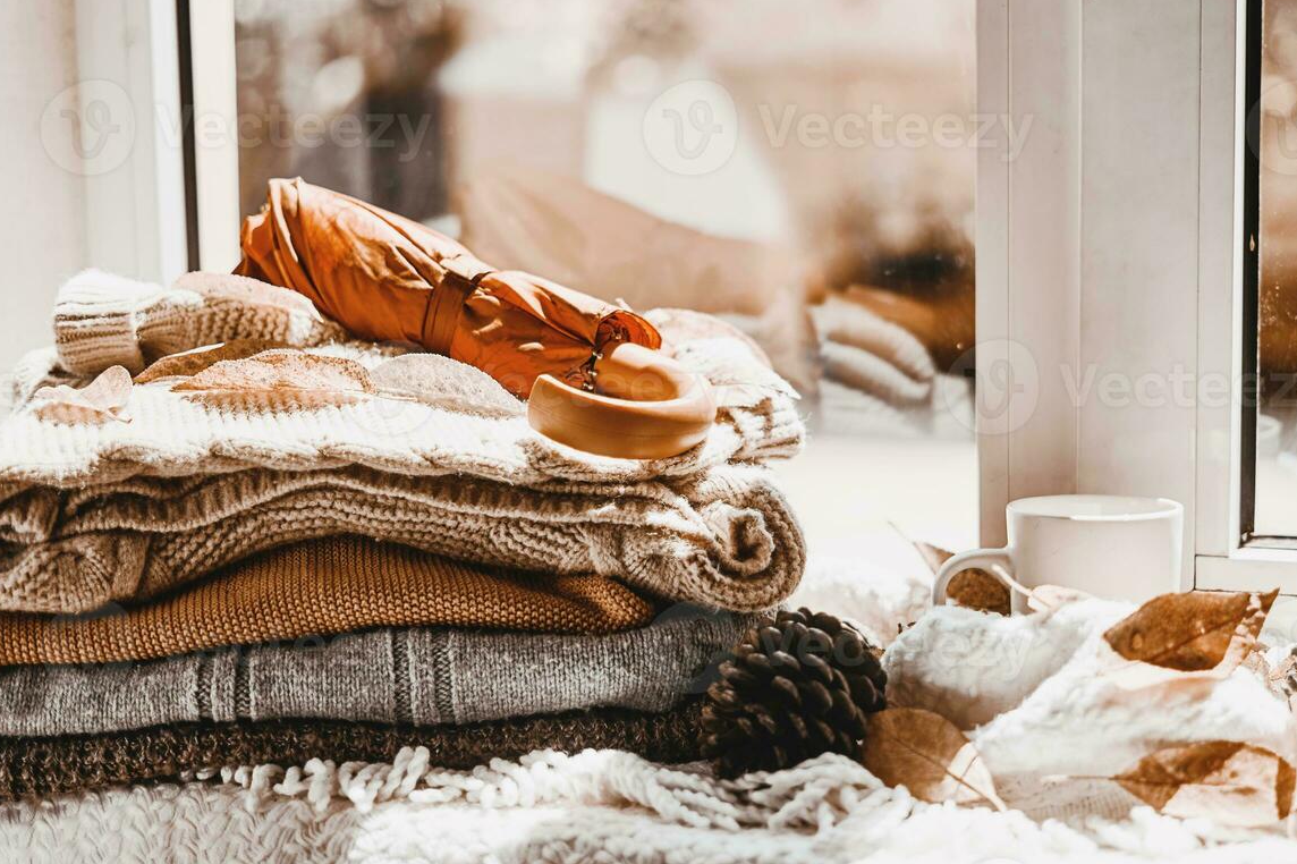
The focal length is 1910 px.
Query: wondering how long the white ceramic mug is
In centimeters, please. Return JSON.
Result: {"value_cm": 11.9}
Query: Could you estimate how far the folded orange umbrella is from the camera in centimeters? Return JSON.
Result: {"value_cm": 94.0}
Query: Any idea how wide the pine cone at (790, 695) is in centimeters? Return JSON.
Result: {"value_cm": 8.2}
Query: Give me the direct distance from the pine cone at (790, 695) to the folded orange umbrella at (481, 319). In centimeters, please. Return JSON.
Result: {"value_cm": 26.8}
